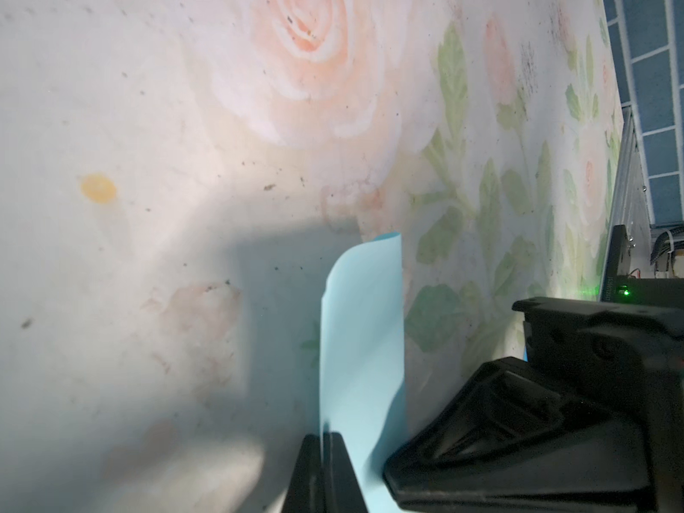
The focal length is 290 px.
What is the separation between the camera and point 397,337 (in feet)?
0.402

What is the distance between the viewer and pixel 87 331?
2.29 inches

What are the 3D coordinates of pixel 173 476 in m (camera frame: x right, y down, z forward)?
(-0.042, 0.052, 0.066)

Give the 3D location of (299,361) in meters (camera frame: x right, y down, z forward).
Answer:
(-0.014, 0.032, 0.090)

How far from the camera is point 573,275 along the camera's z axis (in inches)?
11.62

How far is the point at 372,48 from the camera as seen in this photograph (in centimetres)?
11.9

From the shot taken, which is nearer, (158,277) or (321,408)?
(158,277)

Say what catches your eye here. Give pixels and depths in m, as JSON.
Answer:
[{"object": "green light", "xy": [625, 292], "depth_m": 0.378}]

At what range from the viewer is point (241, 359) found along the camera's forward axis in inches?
3.10

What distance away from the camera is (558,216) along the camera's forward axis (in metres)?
0.265

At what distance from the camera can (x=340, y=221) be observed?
105mm

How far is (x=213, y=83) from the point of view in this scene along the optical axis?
3.08 inches

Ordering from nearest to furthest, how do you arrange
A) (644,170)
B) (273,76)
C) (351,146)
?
(273,76)
(351,146)
(644,170)

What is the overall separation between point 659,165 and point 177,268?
755 millimetres

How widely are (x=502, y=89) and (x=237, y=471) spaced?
0.233 m

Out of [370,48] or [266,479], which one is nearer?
[266,479]

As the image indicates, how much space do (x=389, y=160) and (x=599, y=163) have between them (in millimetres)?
374

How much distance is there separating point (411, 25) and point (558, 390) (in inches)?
6.42
